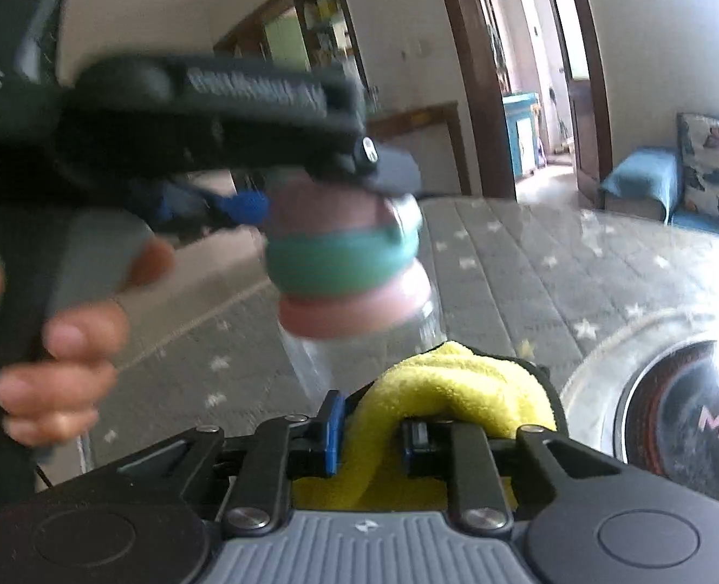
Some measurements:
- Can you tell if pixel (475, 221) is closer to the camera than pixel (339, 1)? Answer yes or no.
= Yes.
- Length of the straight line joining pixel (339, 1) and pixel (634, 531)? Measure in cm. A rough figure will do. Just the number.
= 364
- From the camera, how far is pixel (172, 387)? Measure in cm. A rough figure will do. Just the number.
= 41
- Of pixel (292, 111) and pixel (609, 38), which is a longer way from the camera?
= pixel (609, 38)
